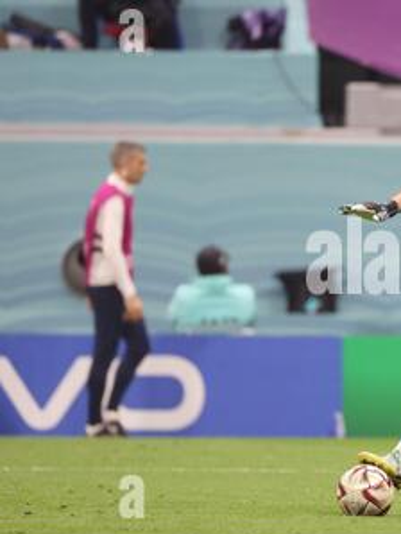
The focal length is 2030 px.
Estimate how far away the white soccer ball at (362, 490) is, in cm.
898.4
